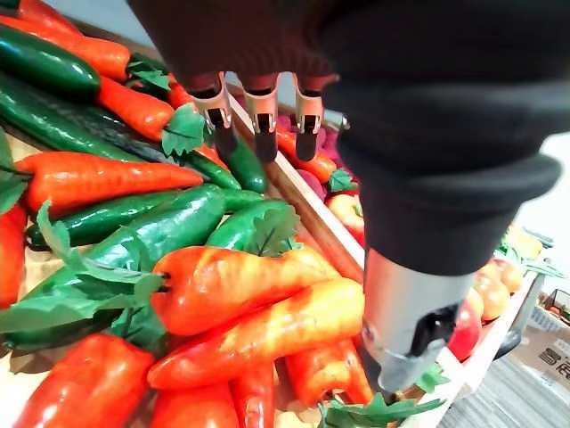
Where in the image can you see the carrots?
(231,280)

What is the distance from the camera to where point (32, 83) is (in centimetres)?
26.3

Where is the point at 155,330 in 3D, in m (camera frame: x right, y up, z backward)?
(-0.080, -0.063, -0.156)

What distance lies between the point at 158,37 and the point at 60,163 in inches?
7.57

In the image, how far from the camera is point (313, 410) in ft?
0.687

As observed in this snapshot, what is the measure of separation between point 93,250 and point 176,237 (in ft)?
0.178

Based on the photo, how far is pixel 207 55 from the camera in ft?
0.255

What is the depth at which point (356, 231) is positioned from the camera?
14.73 inches

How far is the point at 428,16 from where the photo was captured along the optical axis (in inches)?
1.58

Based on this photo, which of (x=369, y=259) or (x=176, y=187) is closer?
(x=369, y=259)

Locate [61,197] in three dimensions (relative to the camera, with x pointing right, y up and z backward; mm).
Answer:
(-173, 18, -201)

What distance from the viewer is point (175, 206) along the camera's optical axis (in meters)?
0.233

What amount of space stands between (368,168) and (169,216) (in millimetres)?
200

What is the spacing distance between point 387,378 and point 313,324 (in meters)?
0.091

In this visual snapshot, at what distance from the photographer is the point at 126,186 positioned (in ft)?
0.787

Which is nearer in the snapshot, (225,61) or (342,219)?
(225,61)

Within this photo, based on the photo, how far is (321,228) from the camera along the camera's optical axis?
0.335 metres

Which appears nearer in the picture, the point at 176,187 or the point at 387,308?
the point at 387,308
